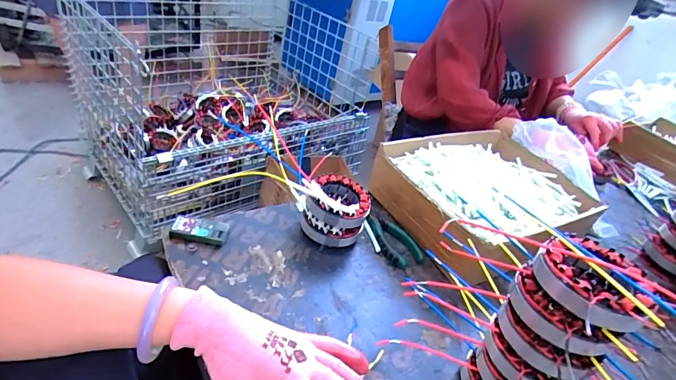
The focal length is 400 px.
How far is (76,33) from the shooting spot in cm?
116.1

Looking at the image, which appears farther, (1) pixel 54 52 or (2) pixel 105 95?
(1) pixel 54 52

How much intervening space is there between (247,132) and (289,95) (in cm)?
35.9

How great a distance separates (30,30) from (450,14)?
1.958 m

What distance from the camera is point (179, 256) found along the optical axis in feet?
1.578

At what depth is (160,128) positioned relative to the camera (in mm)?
1295

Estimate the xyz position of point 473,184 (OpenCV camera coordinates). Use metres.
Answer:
(0.200, -0.007, 0.591)

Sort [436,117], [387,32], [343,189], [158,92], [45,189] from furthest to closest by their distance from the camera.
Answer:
1. [158,92]
2. [45,189]
3. [387,32]
4. [436,117]
5. [343,189]

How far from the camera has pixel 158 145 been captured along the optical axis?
1270 millimetres

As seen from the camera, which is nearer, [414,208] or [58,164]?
[414,208]

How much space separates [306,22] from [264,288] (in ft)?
4.152

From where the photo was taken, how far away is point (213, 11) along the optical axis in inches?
68.95

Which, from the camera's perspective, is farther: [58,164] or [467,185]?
[58,164]

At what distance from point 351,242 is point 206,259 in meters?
0.189

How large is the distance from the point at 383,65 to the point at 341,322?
98.8 cm

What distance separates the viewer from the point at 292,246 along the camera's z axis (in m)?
0.534

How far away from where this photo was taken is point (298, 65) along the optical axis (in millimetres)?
1648

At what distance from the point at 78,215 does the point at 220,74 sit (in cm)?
77.9

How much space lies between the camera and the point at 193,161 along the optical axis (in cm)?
106.8

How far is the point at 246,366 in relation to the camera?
313 mm

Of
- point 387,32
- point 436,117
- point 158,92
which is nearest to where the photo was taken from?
point 436,117

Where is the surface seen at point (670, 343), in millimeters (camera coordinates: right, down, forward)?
(458, 212, 551)

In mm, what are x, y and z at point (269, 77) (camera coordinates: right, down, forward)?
(-313, -516, 1833)
